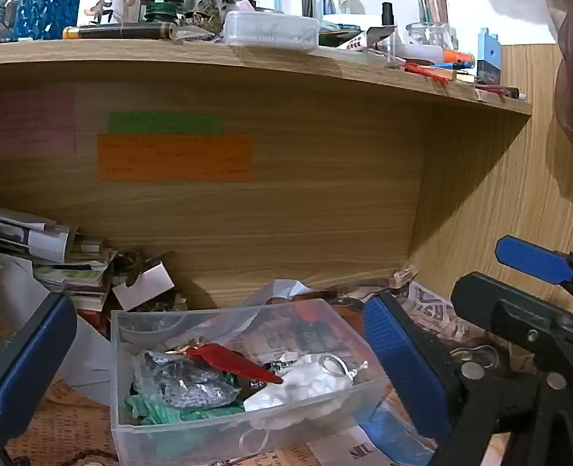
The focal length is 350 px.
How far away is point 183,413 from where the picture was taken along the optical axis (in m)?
0.266

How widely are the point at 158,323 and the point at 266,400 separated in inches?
6.10

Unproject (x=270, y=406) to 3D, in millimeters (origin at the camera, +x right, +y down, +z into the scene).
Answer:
(-8, 150, 275)

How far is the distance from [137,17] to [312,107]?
0.297 metres

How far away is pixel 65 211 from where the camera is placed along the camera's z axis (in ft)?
1.276

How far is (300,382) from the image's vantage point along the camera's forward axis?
0.955 ft

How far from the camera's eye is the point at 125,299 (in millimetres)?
384

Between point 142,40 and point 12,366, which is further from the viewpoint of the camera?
point 142,40

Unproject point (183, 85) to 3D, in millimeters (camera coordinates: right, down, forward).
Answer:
(-125, -186, 394)

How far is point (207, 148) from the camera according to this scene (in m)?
0.436

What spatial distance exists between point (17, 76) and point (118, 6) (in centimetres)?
14.5

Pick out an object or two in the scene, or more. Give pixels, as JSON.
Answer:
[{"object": "clear plastic box", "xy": [130, 404]}]

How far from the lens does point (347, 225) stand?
0.562 metres

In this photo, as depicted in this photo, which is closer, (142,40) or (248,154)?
(142,40)

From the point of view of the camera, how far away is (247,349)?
1.419 ft

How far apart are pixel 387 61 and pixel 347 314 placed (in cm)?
40.1

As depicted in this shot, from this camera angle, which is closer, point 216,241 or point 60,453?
point 60,453

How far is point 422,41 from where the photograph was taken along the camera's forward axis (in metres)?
0.388
